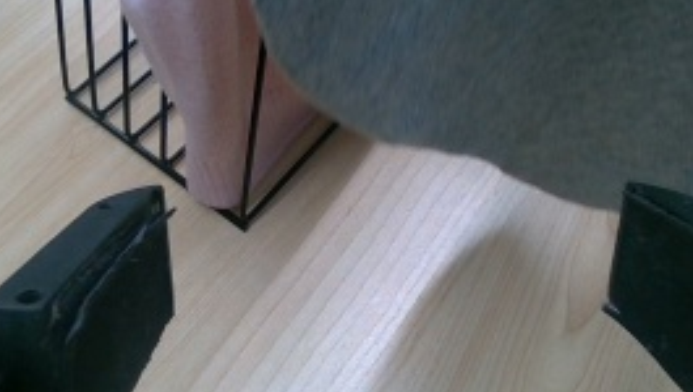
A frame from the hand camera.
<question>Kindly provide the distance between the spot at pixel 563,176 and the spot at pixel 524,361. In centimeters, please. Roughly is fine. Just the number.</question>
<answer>10</answer>
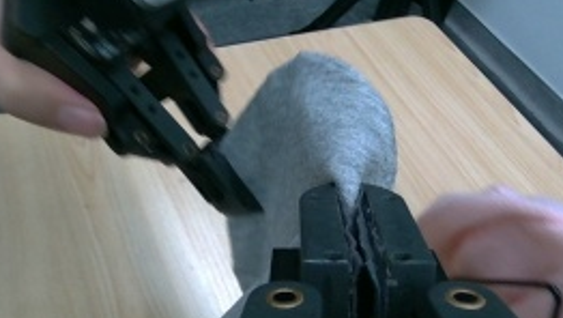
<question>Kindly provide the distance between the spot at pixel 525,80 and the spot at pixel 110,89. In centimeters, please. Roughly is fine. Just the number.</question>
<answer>162</answer>
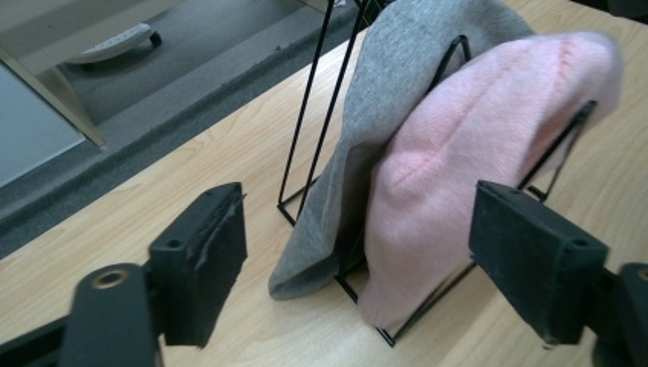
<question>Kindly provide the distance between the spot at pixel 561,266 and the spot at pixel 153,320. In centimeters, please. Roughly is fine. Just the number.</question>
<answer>8</answer>
